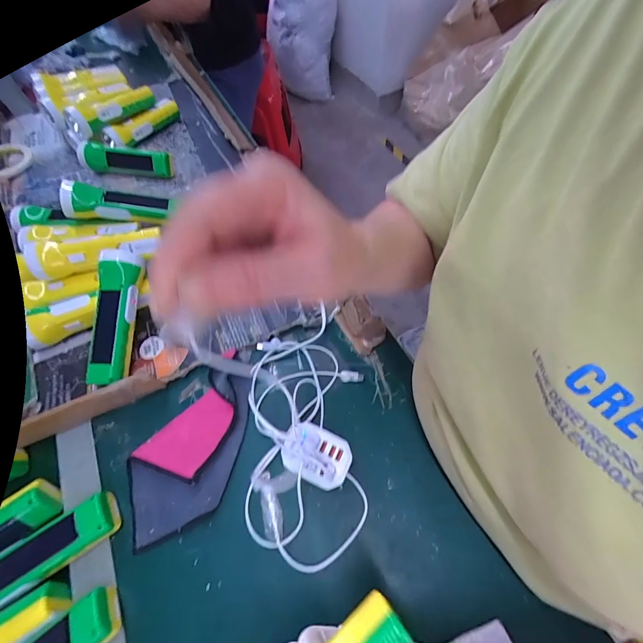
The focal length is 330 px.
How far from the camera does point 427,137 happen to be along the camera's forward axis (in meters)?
1.84

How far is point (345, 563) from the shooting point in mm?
324

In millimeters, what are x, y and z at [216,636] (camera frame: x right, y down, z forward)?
(-97, 292, 302)

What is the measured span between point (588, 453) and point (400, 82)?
225.1 centimetres

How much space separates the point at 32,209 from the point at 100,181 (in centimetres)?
13.4

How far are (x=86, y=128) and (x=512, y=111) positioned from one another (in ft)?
2.33

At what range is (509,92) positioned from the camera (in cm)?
20.6

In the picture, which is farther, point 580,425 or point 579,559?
point 579,559

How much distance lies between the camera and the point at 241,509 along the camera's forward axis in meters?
0.35

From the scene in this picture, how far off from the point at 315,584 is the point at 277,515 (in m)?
0.07

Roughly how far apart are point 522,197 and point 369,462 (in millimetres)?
299

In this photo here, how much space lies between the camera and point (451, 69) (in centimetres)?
165.5

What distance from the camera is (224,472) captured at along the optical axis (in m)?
0.36

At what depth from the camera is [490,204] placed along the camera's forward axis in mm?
221

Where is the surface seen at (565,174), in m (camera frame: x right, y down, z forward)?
(0.136, -0.082, 0.181)

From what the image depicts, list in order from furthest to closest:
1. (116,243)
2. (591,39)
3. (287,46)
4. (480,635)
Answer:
(287,46) → (116,243) → (480,635) → (591,39)

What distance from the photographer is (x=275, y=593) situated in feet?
1.04

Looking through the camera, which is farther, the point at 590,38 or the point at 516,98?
the point at 516,98

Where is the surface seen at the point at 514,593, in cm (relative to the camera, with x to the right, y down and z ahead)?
(18.2, 25.7, 30.8)

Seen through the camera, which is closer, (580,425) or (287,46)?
(580,425)

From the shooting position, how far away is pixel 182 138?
26.50 inches

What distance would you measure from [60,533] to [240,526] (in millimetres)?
177

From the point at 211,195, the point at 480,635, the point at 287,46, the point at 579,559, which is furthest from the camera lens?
the point at 287,46
